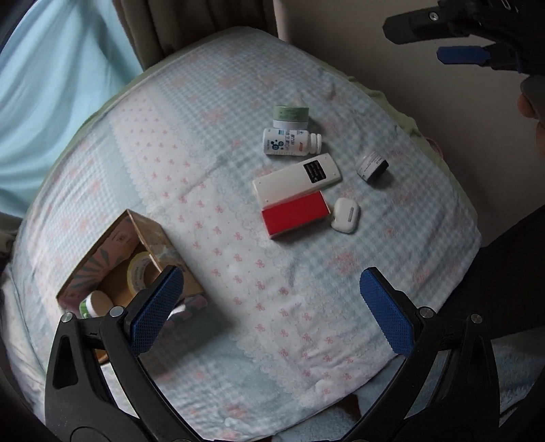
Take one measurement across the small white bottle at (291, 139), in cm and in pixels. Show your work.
True size ≈ 4.6 cm
Opposite edges: (291, 155), (292, 130)
Size in the image = √((292 - 291)² + (155 - 130)²) = 25 px
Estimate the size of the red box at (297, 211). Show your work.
True size ≈ 10.2 cm
Opposite edges: (265, 225), (325, 201)
Size in the image = √((325 - 265)² + (225 - 201)²) = 65 px
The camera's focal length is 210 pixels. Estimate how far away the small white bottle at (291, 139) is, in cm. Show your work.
Depth = focal length × true size / size in the image = 210 × 4.6 / 25 = 38.6 cm
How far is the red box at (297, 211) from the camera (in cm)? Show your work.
Depth = focal length × true size / size in the image = 210 × 10.2 / 65 = 33.0 cm
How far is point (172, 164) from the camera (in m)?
0.399
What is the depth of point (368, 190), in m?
0.362
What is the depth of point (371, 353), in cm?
27.6
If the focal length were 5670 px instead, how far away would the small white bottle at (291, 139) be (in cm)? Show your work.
Depth = focal length × true size / size in the image = 5670 × 4.6 / 25 = 1043.3 cm
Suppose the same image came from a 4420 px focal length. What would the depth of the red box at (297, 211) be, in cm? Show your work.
Depth = focal length × true size / size in the image = 4420 × 10.2 / 65 = 693.6 cm
